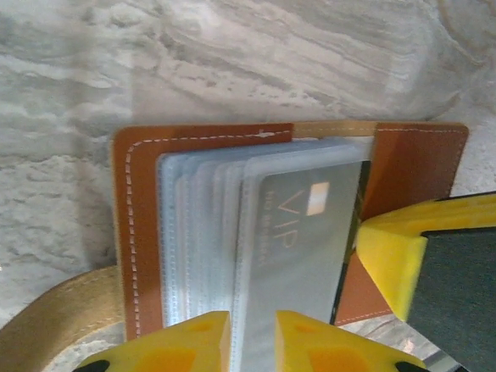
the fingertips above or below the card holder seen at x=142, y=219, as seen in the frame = Below.
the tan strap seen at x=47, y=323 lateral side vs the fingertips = Left.
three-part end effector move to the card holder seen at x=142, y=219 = Left by 1.3 in, then up by 1.0 in, then forward by 0.6 in.
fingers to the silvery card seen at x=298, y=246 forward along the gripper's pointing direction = 1.0 in.
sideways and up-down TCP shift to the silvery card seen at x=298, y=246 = Right by 0.6 in, then up by 0.4 in.
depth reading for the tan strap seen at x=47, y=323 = 3.6 in.
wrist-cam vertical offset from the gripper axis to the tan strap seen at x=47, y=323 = Up by 0.1 in.
